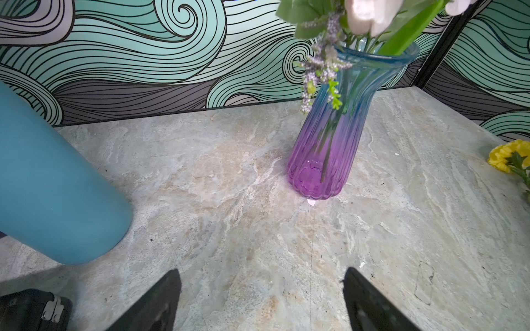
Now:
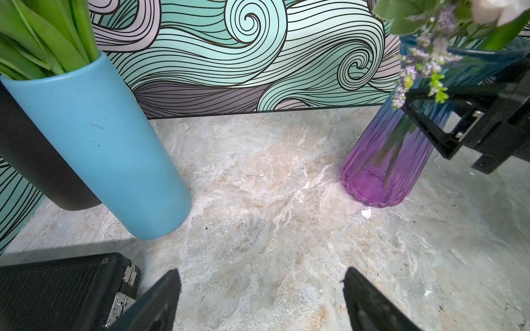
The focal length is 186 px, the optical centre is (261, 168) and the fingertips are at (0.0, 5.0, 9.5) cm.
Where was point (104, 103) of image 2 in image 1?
out of view
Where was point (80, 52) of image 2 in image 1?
out of view
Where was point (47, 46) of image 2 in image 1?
out of view
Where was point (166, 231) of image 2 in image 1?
[103, 250]
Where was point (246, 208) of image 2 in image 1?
[196, 212]
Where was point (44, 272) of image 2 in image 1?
out of view
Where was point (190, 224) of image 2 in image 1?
[132, 238]
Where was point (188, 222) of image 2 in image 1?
[130, 236]
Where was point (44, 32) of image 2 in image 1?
out of view
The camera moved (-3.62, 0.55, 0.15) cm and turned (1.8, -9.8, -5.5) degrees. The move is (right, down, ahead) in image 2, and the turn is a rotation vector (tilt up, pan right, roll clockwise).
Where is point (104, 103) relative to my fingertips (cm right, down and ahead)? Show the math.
Same point in image 1: out of view, so can't triangulate
Depth by eye ≈ 15.9 cm
Right of the camera ≈ -13.5 cm
Down from the camera ≈ -5.3 cm
Offset = (right, down, depth) − fingertips = (-13.5, -5.3, 15.9) − (0.0, 5.0, 9.5) = (-13.5, -10.3, 6.4) cm
Is that point where the fingertips would close? no
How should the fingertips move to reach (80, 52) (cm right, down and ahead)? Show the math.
Same point in image 1: out of view, so can't triangulate
Depth by eye ≈ 14.4 cm
Right of the camera ≈ -14.1 cm
Down from the camera ≈ -8.5 cm
Offset = (right, down, depth) − fingertips = (-14.1, -8.5, 14.4) − (0.0, 5.0, 9.5) = (-14.1, -13.5, 4.9) cm
Is that point where the fingertips would close? no
